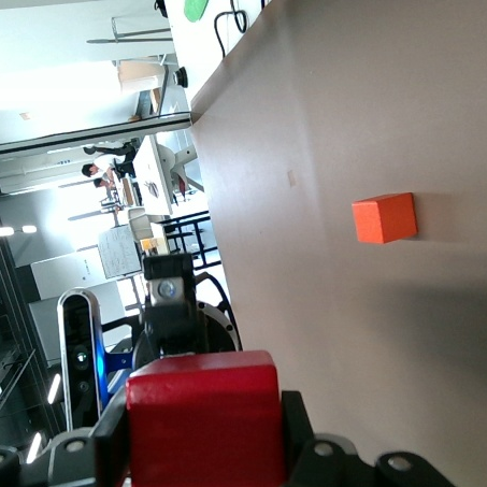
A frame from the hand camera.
In reality, the orange block at pixel x=385, y=217 is 7 cm wide.
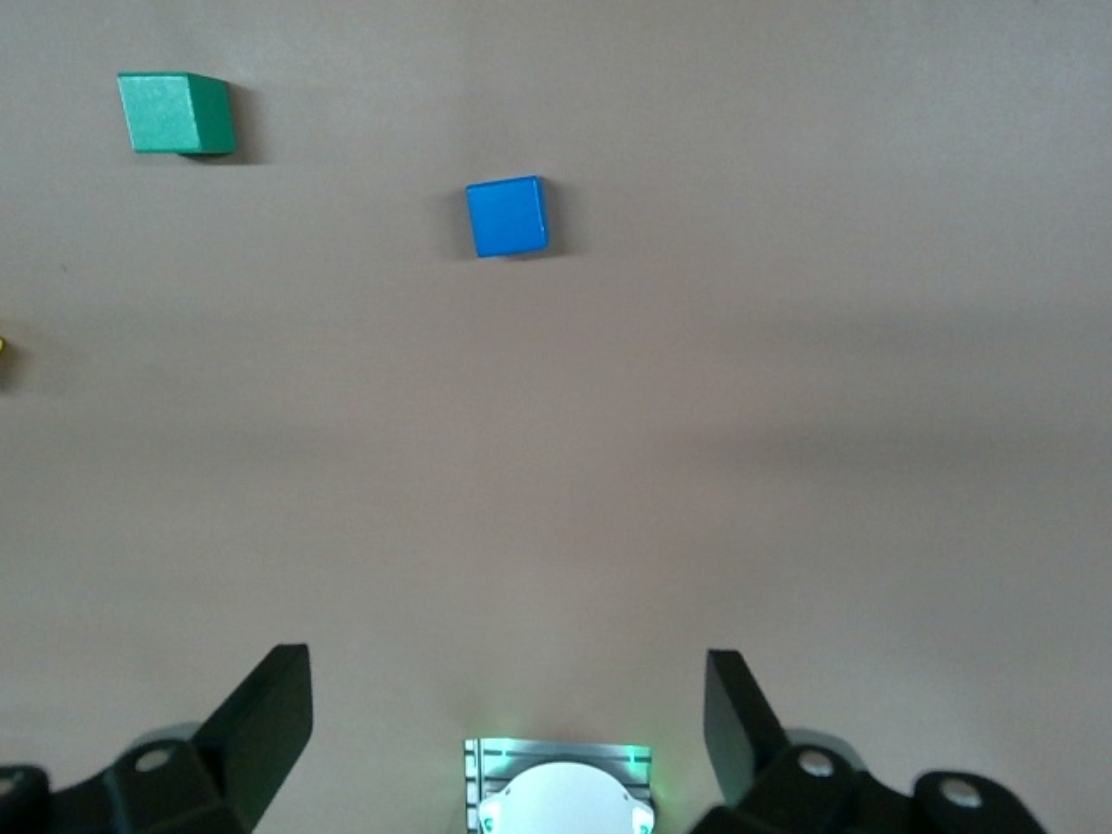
In reality, the small blue cube at pixel x=508, y=207 is 5 cm wide.
